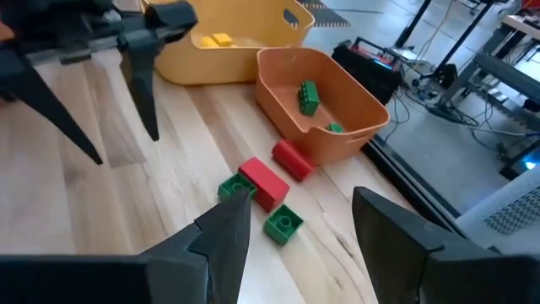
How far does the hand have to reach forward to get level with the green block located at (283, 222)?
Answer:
0.167 meters more.
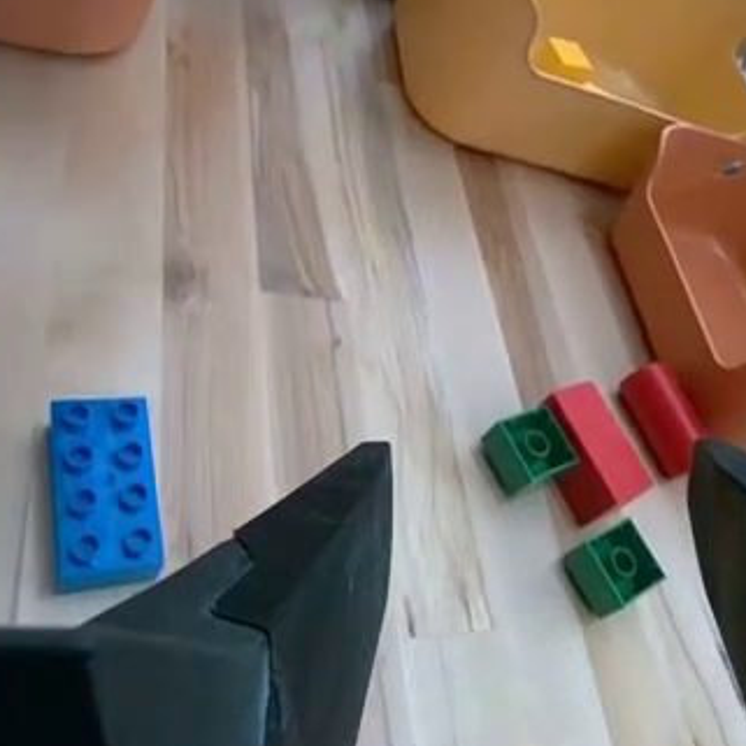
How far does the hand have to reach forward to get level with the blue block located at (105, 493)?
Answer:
0.124 meters more.
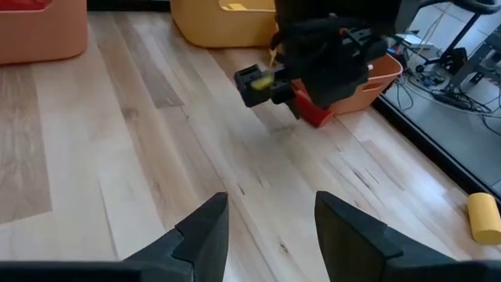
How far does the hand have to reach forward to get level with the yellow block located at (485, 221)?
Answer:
0.188 meters more.
